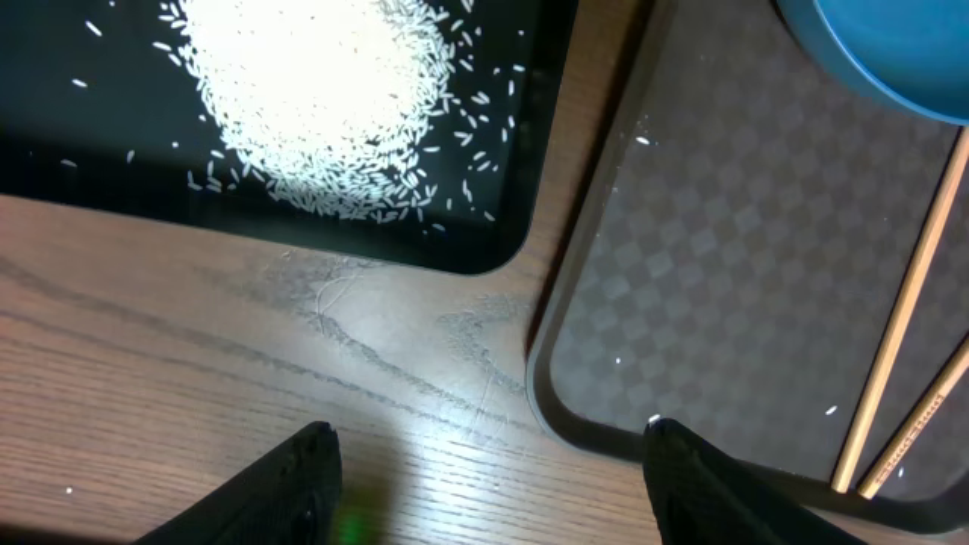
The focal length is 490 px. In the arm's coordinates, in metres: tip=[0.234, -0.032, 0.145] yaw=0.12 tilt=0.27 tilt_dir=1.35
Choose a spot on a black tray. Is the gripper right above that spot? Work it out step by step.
Black tray: at (137, 111)
Where the gripper would land: (457, 278)
Gap right in the image ~ -0.144 m
Gap up in the image ~ 0.079 m
Image right, in the arm's axes = (cos(yaw), sin(yaw)) = (cos(0.12), sin(0.12)) = (0.993, 0.120)
Image up, in the arm's axes = (-sin(yaw), cos(yaw)) = (-0.120, 0.993)
Move = gap right * image right + gap up * image up = -0.144 * (0.993, 0.120) + 0.079 * (-0.120, 0.993) = (-0.152, 0.061) m
Goal = tip + move = (0.234, -0.032) + (-0.152, 0.061) = (0.082, 0.029) m
Length of the move = sqrt((-0.152)**2 + 0.061**2) = 0.164 m
Lined up (within 0.02 m)? 0.164 >= 0.02, so no
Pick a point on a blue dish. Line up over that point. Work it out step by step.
Blue dish: at (889, 44)
Where the gripper would land: (457, 278)
Gap right in the image ~ 0.207 m
Gap up in the image ~ 0.116 m
Image right, in the arm's axes = (cos(yaw), sin(yaw)) = (cos(0.12), sin(0.12)) = (0.993, 0.120)
Image up, in the arm's axes = (-sin(yaw), cos(yaw)) = (-0.120, 0.993)
Move = gap right * image right + gap up * image up = 0.207 * (0.993, 0.120) + 0.116 * (-0.120, 0.993) = (0.192, 0.140) m
Goal = tip + move = (0.234, -0.032) + (0.192, 0.140) = (0.426, 0.108) m
Length of the move = sqrt(0.192**2 + 0.140**2) = 0.238 m
Already lined up (within 0.02 m)? 0.238 >= 0.02, so no
